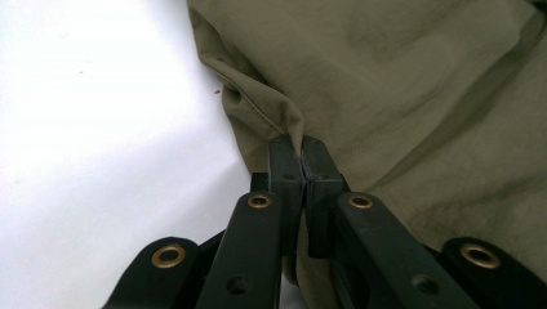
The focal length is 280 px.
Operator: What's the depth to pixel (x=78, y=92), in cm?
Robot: 12.7 centimeters.
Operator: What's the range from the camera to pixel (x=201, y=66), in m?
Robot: 0.133 meters from the camera.
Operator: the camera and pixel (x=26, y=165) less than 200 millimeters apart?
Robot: Yes
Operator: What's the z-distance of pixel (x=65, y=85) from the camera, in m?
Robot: I'd say 0.128 meters.
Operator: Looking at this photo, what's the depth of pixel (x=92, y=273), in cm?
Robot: The camera is 9.9 centimeters from pixel (x=92, y=273).
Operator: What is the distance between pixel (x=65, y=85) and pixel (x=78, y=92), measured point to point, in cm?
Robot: They're about 0.7 centimeters apart.
